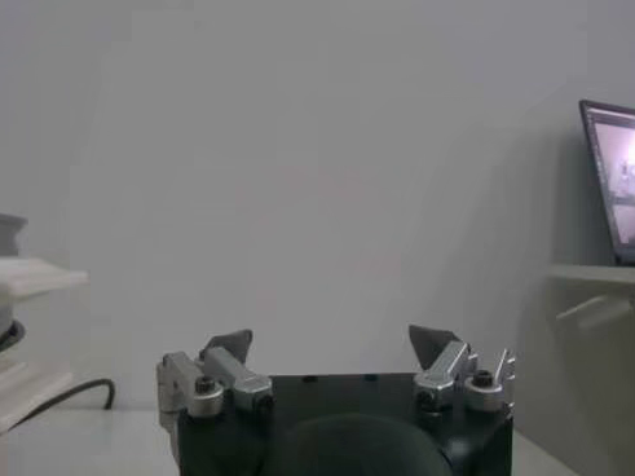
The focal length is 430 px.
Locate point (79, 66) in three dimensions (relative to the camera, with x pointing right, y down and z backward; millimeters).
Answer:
(-282, -203, -507)

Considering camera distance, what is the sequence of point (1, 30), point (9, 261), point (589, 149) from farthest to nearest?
point (589, 149)
point (1, 30)
point (9, 261)

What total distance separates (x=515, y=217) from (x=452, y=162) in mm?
125

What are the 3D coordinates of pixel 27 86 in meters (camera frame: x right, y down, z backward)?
(-0.337, -0.176, -0.496)

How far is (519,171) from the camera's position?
612 millimetres

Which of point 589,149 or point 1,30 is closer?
point 1,30

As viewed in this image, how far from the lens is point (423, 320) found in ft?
1.920

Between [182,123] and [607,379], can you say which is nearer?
[182,123]

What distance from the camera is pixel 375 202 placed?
573 mm

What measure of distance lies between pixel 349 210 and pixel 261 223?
117 millimetres

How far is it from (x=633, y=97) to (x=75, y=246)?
82.4cm

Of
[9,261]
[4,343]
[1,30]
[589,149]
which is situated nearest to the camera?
[9,261]

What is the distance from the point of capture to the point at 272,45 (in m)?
0.548

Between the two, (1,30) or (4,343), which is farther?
(1,30)

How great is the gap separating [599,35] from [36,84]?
778 mm

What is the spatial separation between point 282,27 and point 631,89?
0.542m

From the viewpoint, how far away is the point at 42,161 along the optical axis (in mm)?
502

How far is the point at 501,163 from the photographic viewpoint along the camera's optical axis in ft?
1.991

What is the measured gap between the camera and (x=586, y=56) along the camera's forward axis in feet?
2.084

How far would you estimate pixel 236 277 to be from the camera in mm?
542

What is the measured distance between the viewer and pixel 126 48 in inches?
20.32

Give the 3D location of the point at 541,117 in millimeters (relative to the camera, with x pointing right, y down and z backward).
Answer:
(327, -177, -620)

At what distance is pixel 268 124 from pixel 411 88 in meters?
0.203
